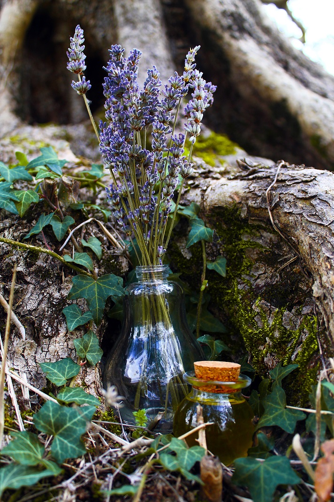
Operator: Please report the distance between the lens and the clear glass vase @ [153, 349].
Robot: Its depth is about 12.5 in.
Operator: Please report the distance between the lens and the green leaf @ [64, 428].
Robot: Its depth is about 10.0 in.
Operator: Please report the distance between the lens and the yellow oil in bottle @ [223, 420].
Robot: Its depth is about 10.6 in.
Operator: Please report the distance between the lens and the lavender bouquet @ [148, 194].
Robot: Its depth is about 13.1 in.
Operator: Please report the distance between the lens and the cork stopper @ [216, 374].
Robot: Its depth is about 11.0 in.
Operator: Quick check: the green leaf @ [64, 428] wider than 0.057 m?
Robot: no
